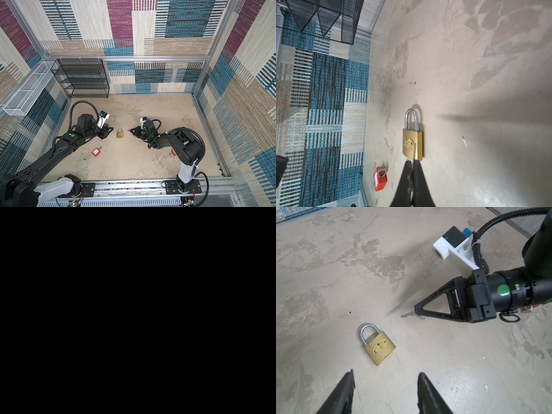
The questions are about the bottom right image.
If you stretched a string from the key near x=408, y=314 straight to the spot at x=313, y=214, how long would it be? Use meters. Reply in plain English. A straight line from the key near x=408, y=314 to the spot at x=313, y=214 would be 0.393 meters long.
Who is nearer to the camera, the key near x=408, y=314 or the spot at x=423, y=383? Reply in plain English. The key near x=408, y=314 and the spot at x=423, y=383 differ in depth, and the closer of them is the spot at x=423, y=383.
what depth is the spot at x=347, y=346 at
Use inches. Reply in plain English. The z-distance from the camera to the spot at x=347, y=346 is 9.8 inches.
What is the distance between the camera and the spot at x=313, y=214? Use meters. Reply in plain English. The depth of the spot at x=313, y=214 is 0.340 meters.
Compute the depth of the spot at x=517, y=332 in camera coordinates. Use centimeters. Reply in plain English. In camera coordinates, the spot at x=517, y=332 has a depth of 38.4 centimeters.
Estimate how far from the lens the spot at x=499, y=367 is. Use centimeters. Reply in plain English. The spot at x=499, y=367 lies at roughly 33.3 centimeters from the camera.
